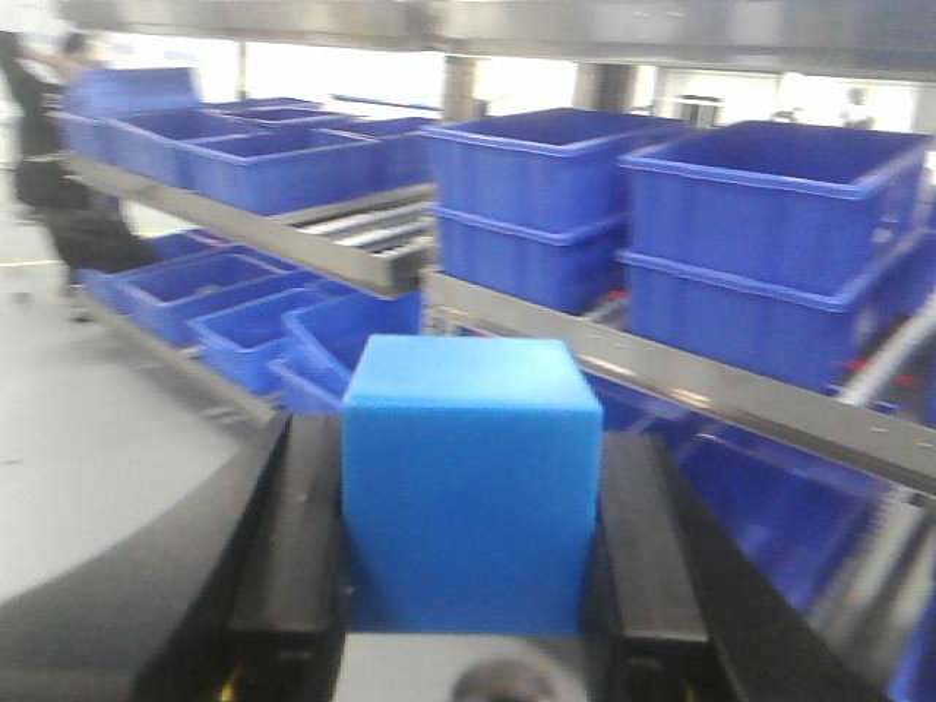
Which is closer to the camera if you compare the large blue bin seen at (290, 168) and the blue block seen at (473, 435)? the blue block
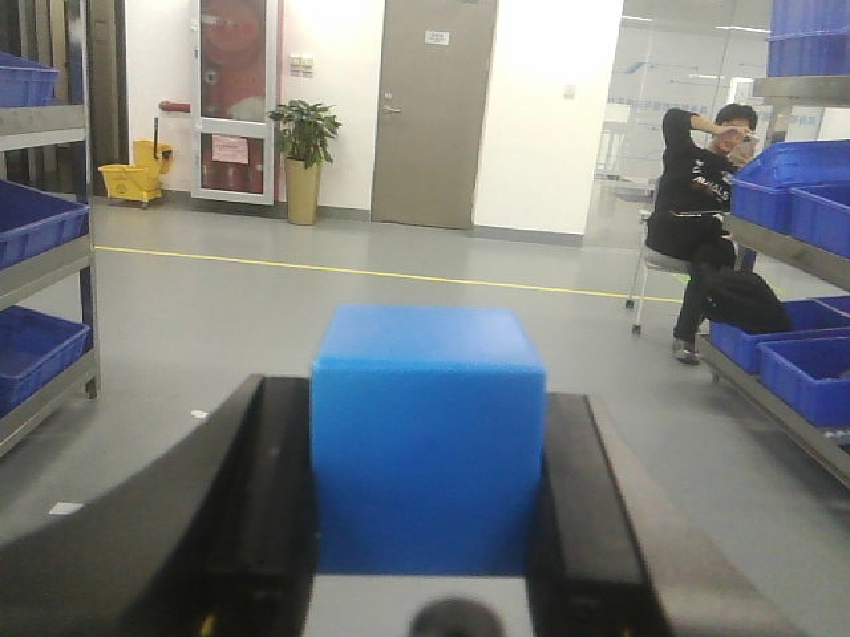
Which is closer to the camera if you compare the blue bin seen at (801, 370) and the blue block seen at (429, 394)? the blue block
